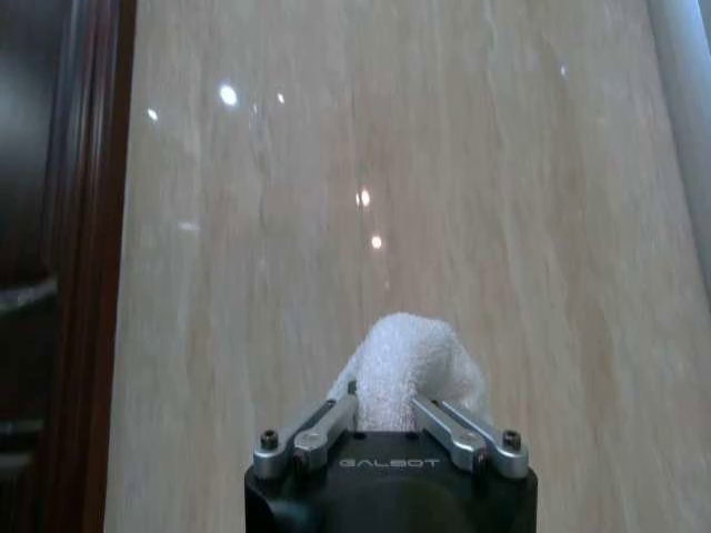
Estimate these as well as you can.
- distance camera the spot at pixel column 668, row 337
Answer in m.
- 0.242 metres
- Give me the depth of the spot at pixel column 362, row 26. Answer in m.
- 0.346 metres
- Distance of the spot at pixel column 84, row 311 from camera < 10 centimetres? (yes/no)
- no
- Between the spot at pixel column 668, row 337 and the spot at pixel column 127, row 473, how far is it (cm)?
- 43.1 centimetres
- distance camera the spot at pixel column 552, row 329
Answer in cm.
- 26.0 centimetres
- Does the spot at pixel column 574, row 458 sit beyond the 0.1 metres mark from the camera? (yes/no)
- yes
